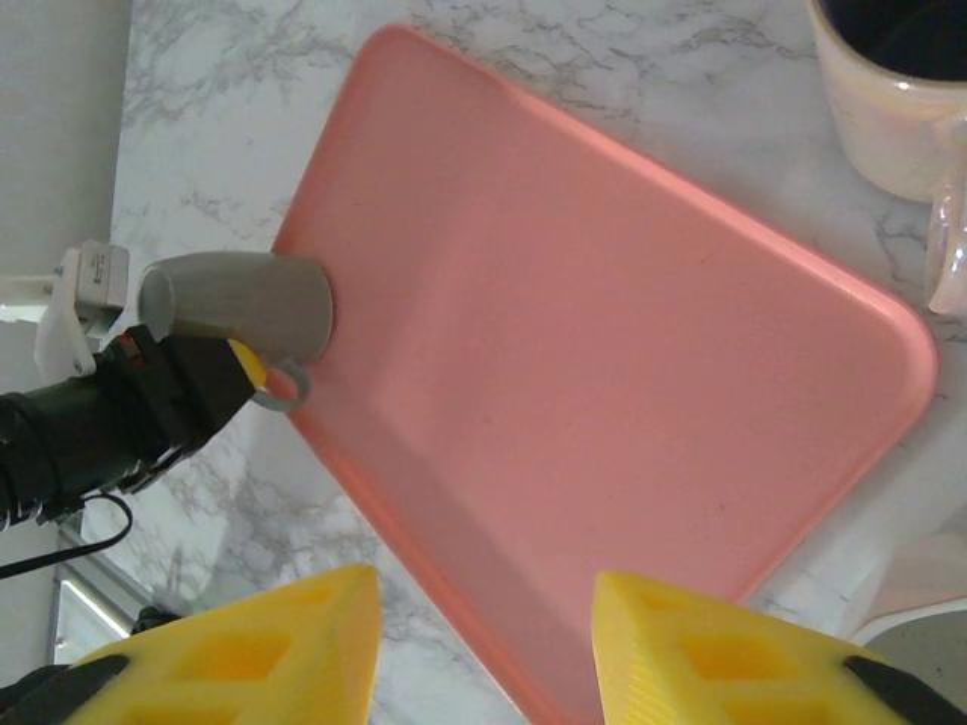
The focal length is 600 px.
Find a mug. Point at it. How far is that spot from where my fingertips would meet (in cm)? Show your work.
Where the fingertips would meet: at (487, 596), depth ≈ 9.3 cm
Mug: at (242, 298), depth ≈ 37.0 cm
Forward = object depth − fingertip depth = 37.0 − 9.3 = 27.7 cm
Right of the fingertips ≈ -15.1 cm
Down from the fingertips ≈ -7.9 cm
Distance = √(forward² + right² + down²) = √(27.7² + (-15.1)² + (-7.9)²) = 32.5 cm
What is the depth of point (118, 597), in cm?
60.5
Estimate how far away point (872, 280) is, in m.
0.237
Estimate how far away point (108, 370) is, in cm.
30.4
